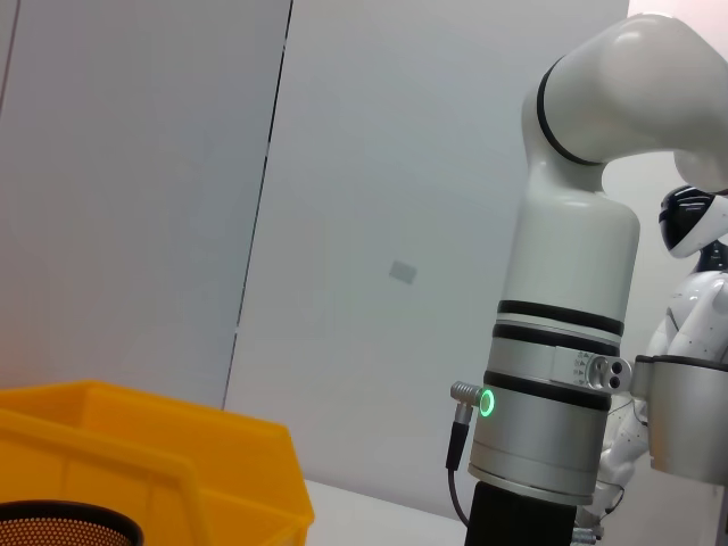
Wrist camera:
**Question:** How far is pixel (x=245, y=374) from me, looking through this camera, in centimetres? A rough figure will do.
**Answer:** 87 centimetres.

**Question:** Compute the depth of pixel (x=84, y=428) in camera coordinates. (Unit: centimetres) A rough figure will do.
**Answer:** 57 centimetres.

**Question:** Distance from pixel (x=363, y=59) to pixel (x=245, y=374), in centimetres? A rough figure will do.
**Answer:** 42 centimetres.

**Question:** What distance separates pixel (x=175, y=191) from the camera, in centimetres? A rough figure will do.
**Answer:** 70 centimetres.

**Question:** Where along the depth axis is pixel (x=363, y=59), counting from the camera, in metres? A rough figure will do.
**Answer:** 0.85 metres.

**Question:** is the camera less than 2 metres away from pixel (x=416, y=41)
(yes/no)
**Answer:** Yes.

